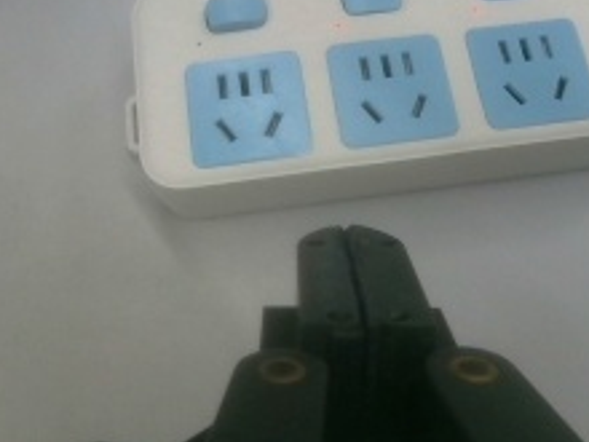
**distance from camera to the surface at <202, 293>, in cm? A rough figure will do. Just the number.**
18

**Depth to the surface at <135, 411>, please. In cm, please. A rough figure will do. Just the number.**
17

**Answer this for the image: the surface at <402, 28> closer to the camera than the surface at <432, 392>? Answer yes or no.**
No.

